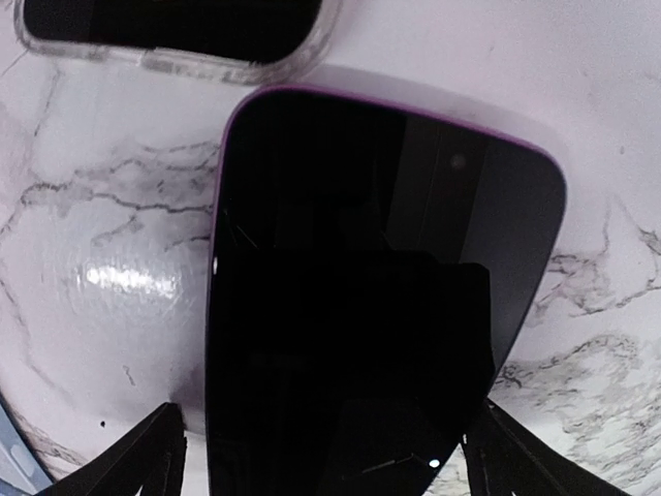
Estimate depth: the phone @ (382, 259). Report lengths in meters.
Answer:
0.075m.
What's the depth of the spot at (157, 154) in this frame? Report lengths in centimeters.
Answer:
7.0cm.
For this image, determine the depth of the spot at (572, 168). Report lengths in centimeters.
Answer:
7.1cm.
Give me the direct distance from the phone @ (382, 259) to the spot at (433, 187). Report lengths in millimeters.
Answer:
19mm.
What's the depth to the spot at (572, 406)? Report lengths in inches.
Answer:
3.8in.
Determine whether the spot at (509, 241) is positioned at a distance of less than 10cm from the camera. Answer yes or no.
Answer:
Yes.
